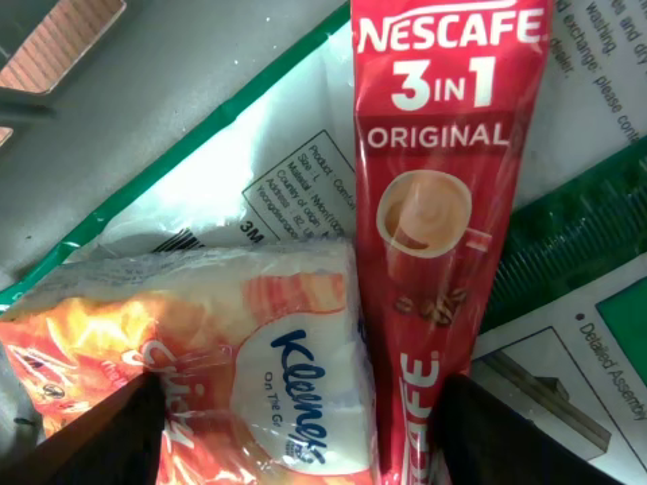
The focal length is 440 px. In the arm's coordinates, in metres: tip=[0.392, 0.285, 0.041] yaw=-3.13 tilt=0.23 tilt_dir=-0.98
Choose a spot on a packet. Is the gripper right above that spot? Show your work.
Packet: pixel (232, 318)
Spot straight below the gripper: (292, 397)
Error right in the picture ≈ -0.010 m
Error up in the picture ≈ 0.024 m
Picture right, in the arm's axes = (cos(yaw), sin(yaw)) = (cos(-3.13), sin(-3.13)) = (-1.000, -0.012)
Picture up, in the arm's axes = (-sin(yaw), cos(yaw)) = (0.012, -1.000)
Move = error right × picture right + error up × picture up = -0.010 × (-1.000, -0.012) + 0.024 × (0.012, -1.000) = (0.010, -0.024) m
Target = tip + move = (0.392, 0.285) + (0.010, -0.024) = (0.402, 0.261) m
Distance to move = √(0.010² + (-0.024)²) = 0.026 m
Lined up (within 0.02 m)? 0.026 ≥ 0.02, so no
